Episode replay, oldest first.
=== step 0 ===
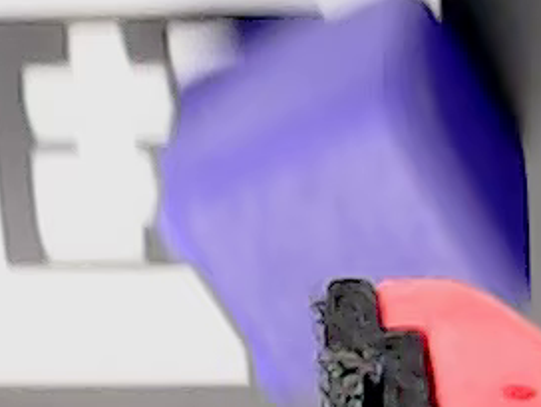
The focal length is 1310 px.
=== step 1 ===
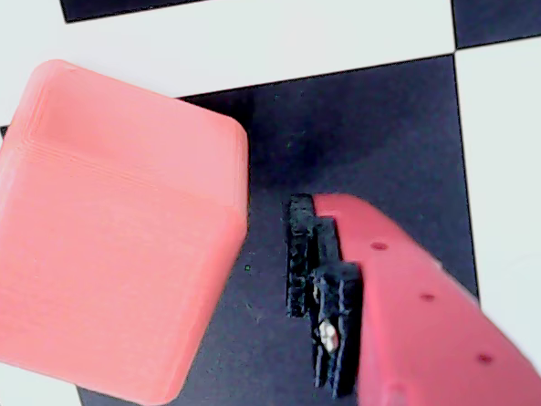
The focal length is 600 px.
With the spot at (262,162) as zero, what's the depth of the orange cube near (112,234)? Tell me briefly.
Looks like -54 millimeters.

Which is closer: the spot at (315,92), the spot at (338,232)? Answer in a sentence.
It's the spot at (338,232).

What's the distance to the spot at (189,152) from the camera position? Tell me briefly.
About 116 millimeters from the camera.

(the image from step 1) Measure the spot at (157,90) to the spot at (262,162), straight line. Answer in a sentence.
I'd say 33 millimeters.

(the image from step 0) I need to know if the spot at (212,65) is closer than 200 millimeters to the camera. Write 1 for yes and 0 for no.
1

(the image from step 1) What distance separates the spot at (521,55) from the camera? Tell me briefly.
Roughly 153 millimeters from the viewpoint.

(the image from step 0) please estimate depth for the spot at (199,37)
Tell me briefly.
Roughly 142 millimeters.

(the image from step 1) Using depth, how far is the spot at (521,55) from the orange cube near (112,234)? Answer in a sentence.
I get 115 millimeters.

